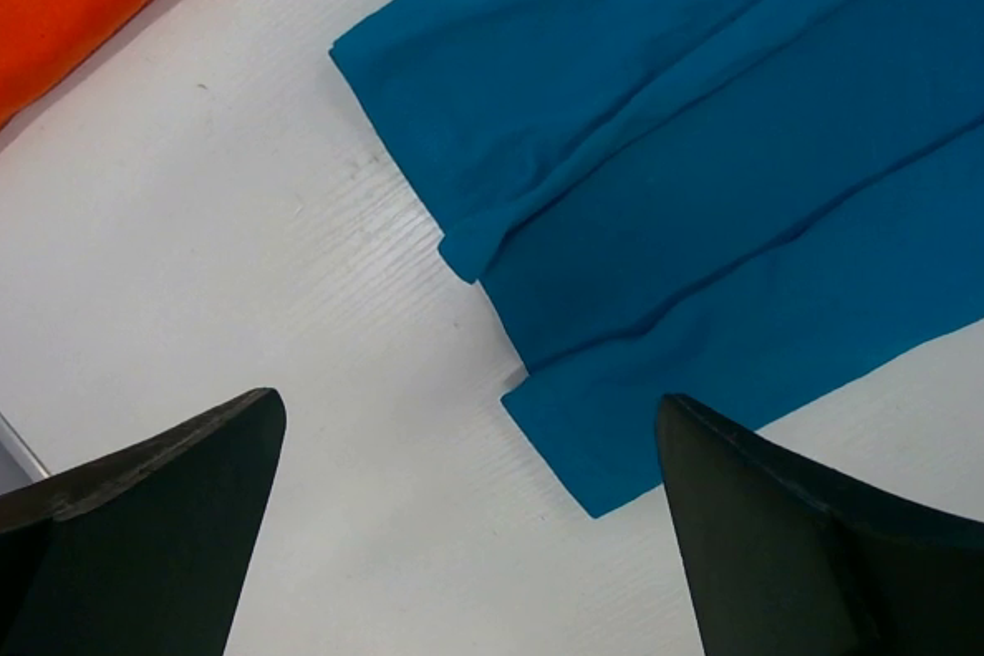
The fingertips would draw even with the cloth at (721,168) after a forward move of 13.8 centimeters.
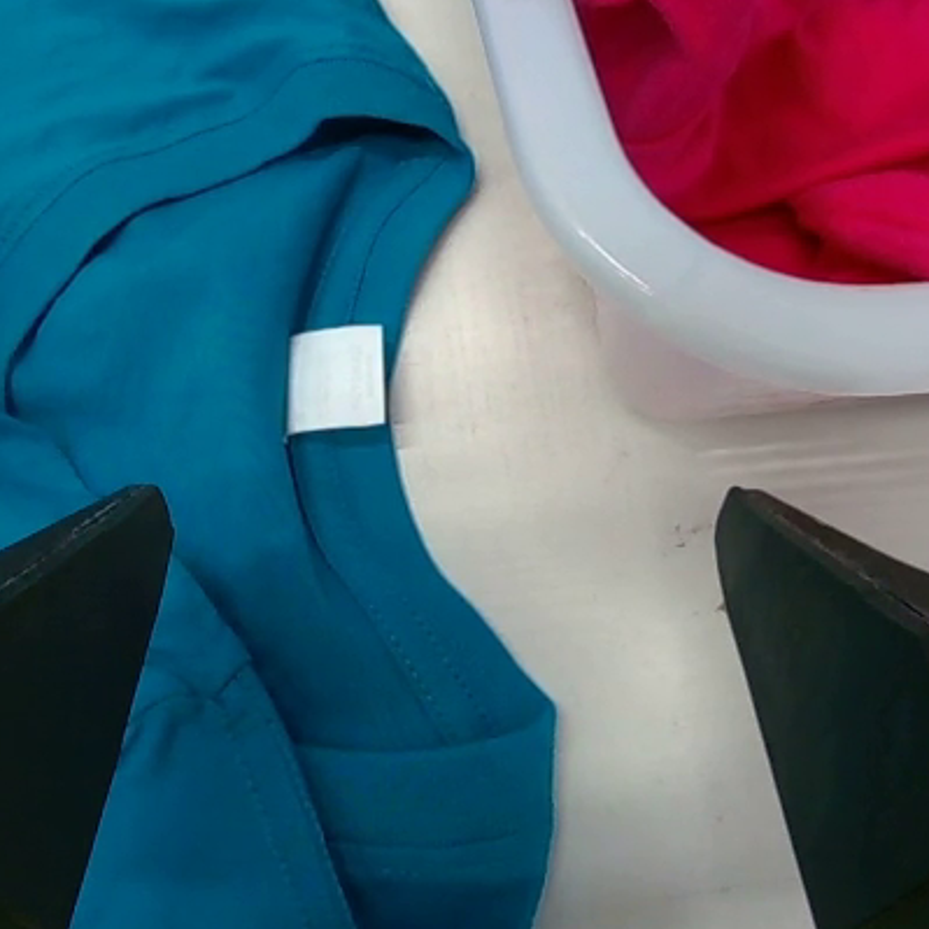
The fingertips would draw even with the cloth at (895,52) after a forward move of 12.1 centimeters.
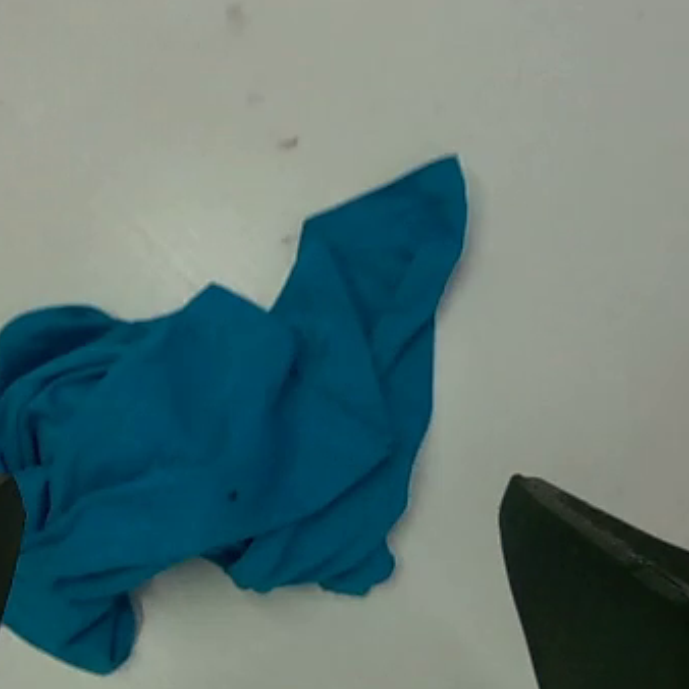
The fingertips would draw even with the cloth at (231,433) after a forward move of 17.8 centimeters.
